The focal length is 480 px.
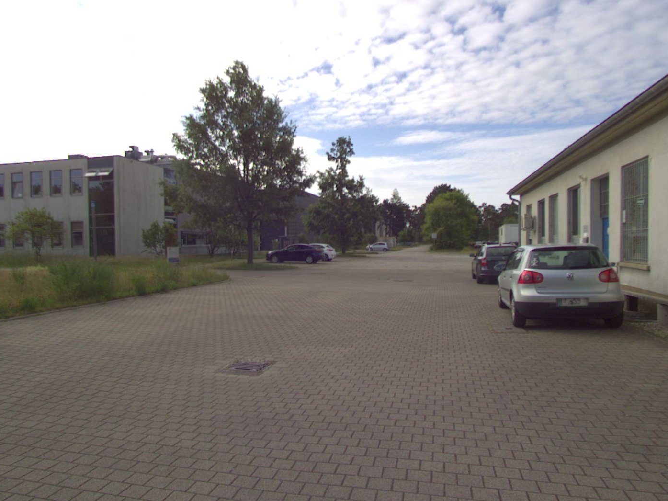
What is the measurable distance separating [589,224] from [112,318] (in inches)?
526

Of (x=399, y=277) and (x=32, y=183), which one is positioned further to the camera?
(x=32, y=183)

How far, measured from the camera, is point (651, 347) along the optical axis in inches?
267

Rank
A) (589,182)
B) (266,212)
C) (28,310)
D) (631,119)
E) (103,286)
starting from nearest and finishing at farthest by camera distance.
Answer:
(28,310) < (631,119) < (103,286) < (589,182) < (266,212)

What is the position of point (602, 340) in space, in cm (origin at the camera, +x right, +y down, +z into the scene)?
(403, 132, 756)

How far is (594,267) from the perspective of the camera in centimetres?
829

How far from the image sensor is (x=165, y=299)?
1279cm

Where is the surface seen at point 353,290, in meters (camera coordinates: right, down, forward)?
(0.58, 1.23, 15.13)

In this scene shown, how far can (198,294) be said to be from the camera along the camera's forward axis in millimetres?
14295

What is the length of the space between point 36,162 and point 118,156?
7.59 metres

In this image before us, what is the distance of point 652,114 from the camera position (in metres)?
10.4

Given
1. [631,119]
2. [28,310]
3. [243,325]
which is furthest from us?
[631,119]

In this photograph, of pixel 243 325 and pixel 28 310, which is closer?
pixel 243 325

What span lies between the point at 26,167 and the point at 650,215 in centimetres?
4095

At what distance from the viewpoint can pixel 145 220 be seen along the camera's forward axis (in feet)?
124

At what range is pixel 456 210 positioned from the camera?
81828 millimetres

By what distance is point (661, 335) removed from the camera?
302 inches

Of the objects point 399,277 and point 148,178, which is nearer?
point 399,277

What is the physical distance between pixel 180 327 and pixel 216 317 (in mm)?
1245

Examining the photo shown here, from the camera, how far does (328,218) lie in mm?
53193

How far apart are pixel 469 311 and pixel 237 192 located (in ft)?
61.9

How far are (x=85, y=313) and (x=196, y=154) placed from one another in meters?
18.5

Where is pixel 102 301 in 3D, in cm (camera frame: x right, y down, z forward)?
(-585, 127, 1161)
